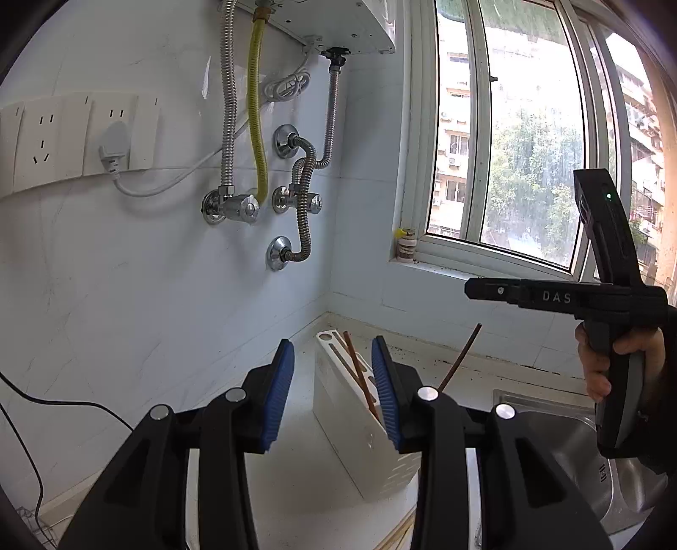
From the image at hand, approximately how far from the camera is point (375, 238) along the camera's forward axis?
0.606m

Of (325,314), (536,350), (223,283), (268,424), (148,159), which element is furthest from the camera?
(325,314)

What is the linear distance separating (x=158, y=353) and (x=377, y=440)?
0.959ft

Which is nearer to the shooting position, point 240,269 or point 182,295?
point 182,295

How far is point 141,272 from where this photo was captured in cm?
24.3

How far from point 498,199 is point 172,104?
694mm

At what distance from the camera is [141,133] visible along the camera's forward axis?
18.1 centimetres

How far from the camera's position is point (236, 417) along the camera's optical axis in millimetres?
68

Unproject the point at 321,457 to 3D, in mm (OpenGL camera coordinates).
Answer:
(-20, -268, -337)

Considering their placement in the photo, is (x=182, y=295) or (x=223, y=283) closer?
(x=182, y=295)

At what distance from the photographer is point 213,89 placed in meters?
0.239

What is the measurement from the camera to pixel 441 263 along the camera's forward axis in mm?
608

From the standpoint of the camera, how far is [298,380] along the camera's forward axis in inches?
19.90

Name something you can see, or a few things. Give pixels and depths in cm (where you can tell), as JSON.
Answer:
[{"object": "steel sink", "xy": [571, 444]}, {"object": "socket strip", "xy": [76, 135]}, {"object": "yellow hose", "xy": [257, 110], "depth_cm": 26.9}, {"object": "window", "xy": [528, 148]}, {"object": "wall heater", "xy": [338, 25]}]

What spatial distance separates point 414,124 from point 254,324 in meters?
0.583

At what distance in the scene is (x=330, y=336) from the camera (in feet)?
1.219

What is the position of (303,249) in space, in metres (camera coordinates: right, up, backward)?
(-0.050, 0.054, -0.412)

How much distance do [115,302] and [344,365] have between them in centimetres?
29.0
